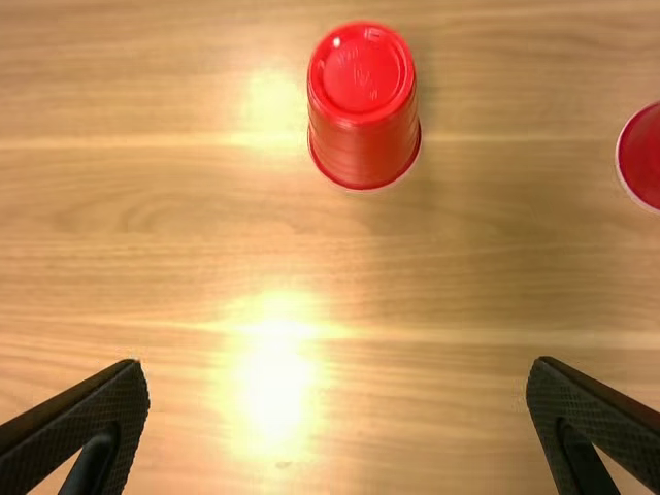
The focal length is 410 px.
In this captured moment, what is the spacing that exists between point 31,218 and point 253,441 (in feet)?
0.926

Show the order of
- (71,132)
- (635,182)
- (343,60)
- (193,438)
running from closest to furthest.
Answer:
(343,60) → (635,182) → (193,438) → (71,132)

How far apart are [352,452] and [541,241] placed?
231 mm

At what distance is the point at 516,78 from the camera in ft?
1.091

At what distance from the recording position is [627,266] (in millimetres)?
318

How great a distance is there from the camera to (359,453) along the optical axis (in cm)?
32.8

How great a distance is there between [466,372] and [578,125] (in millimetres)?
221

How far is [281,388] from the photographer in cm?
33.6

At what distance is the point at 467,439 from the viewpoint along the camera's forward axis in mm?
322

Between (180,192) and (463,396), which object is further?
(180,192)

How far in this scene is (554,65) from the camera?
0.330 meters

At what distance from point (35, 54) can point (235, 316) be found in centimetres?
30.7

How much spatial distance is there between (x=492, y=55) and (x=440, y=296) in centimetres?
20.6

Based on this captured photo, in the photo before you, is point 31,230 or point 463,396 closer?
point 463,396

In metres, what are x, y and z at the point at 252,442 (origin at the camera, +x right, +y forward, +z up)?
(-0.068, 0.336, -0.166)

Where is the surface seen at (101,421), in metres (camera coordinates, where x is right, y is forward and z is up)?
(-0.039, 0.066, -0.029)

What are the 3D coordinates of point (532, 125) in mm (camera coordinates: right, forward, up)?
(164, 330, 99)

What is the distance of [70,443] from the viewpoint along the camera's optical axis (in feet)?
0.200

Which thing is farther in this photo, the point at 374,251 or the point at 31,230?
the point at 31,230

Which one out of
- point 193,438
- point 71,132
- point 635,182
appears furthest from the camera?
point 71,132

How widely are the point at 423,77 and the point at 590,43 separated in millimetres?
139

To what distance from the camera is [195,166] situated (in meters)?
0.352

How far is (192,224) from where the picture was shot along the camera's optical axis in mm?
350
